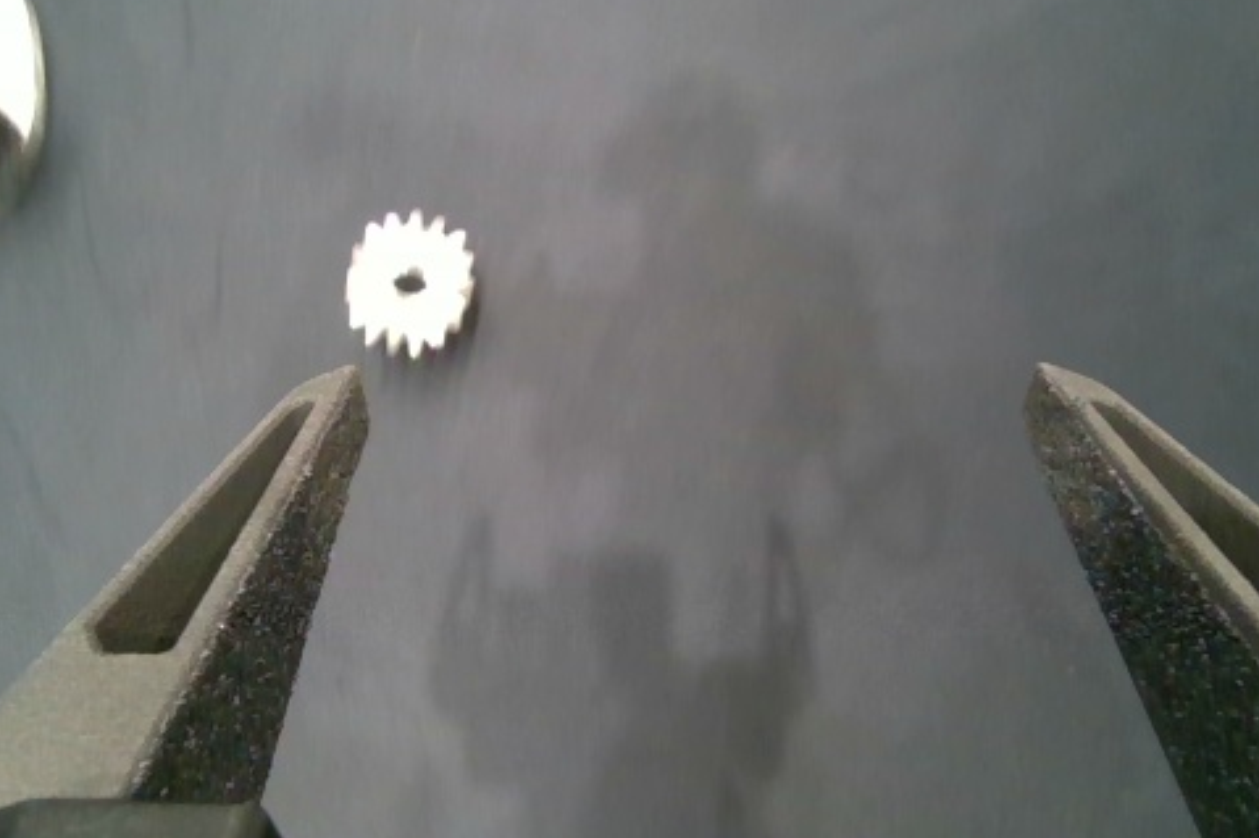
Looking at the picture, what's the actual width of the smaller gear at 408,274?
(A) 4.2 cm
(B) 2.3 cm

(A) 4.2 cm

